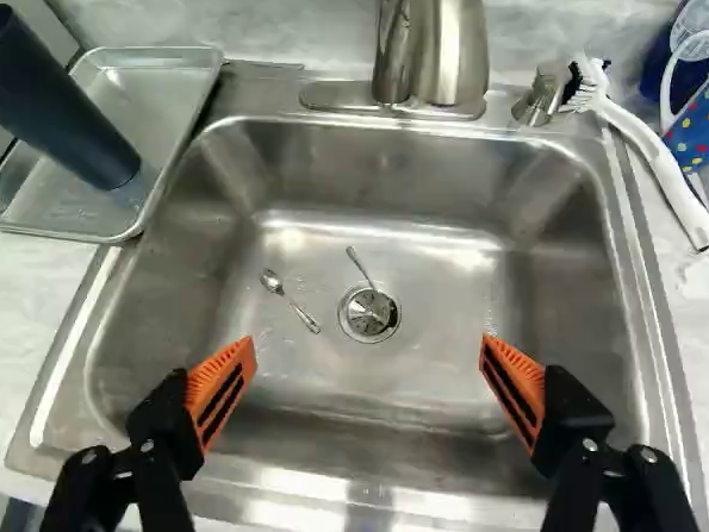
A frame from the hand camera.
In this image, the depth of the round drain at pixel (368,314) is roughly 51.0 cm.
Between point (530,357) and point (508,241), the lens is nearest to point (530,357).
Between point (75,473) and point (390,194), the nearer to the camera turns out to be point (75,473).
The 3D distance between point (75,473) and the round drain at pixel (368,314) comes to 43.5 cm.
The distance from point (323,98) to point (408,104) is 11.8 cm.
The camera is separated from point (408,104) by 39.3 cm.
